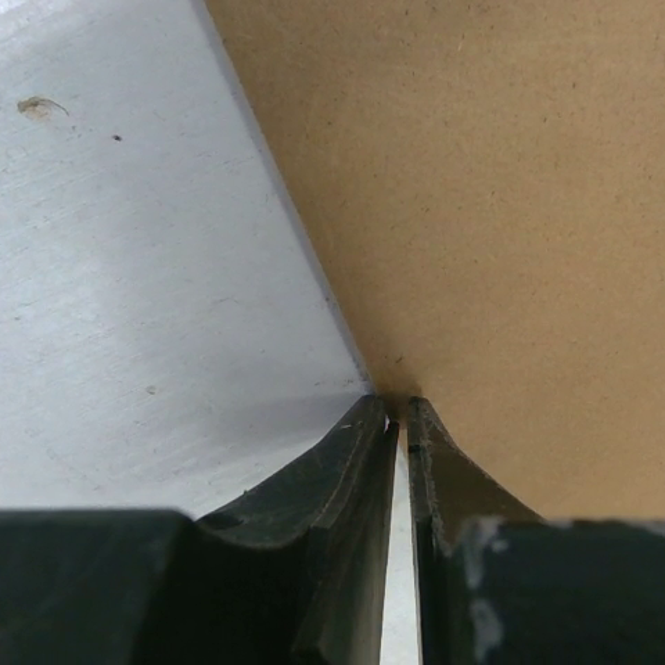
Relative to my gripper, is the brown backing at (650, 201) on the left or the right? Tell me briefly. To center on the brown backing at (650, 201), the arm must translate right.
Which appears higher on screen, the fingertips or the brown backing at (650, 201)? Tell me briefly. The brown backing at (650, 201) is higher in the picture.
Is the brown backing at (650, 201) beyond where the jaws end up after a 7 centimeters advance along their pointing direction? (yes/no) no
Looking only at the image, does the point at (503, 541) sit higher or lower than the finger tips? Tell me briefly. The point at (503, 541) is lower in the image.
